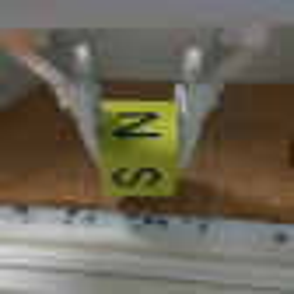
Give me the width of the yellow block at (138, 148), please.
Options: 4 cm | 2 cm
4 cm
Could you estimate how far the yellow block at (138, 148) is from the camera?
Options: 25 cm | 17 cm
17 cm
